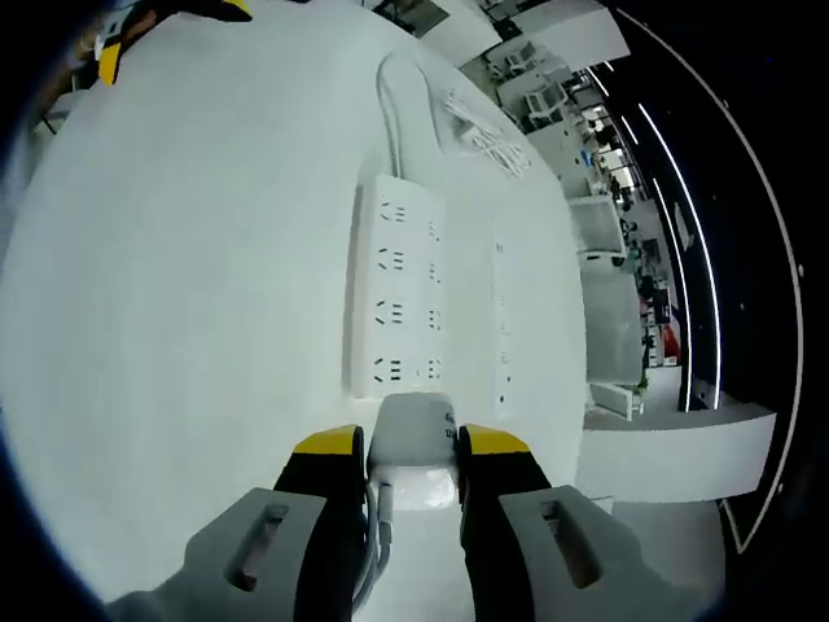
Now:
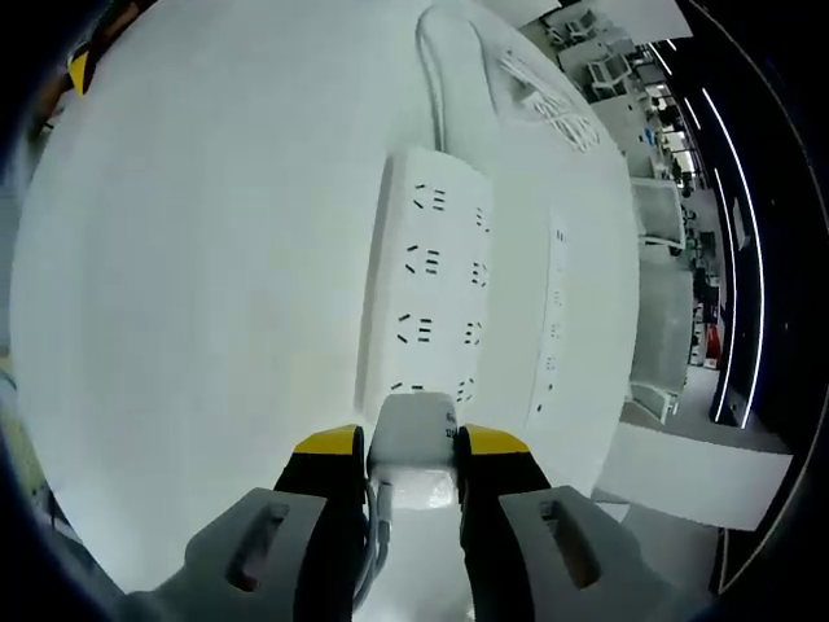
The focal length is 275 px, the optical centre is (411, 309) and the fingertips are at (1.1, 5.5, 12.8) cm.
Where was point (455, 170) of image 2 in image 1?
[412, 191]
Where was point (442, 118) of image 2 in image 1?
[398, 152]
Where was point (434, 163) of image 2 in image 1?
[396, 186]
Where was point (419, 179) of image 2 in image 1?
[384, 198]
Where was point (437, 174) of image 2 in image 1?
[398, 194]
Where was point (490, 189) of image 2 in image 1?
[439, 207]
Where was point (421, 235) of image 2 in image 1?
[388, 240]
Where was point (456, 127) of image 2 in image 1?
[409, 160]
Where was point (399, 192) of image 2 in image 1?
[370, 210]
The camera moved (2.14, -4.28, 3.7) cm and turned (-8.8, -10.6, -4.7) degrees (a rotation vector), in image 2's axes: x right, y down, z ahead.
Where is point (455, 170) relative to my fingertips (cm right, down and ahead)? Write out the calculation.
In image 1: (412, 191)
Lens distortion: too large to triangulate
Depth ≈ 18.7 cm
Right of the camera ≈ 3.3 cm
Down from the camera ≈ -10.5 cm
From the fingertips = (right, down, depth) - fingertips = (3.3, -10.5, 18.7) - (1.1, 5.5, 12.8) = (2.2, -16.0, 5.9) cm
If I closed now, would that point be between the fingertips? no
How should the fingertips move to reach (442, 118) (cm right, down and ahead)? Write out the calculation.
In image 1: (398, 152)
Lens distortion: too large to triangulate
Depth ≈ 21.1 cm
Right of the camera ≈ 2.9 cm
Down from the camera ≈ -17.9 cm
From the fingertips = (right, down, depth) - fingertips = (2.9, -17.9, 21.1) - (1.1, 5.5, 12.8) = (1.8, -23.4, 8.3) cm
If I closed now, would that point be between the fingertips? no
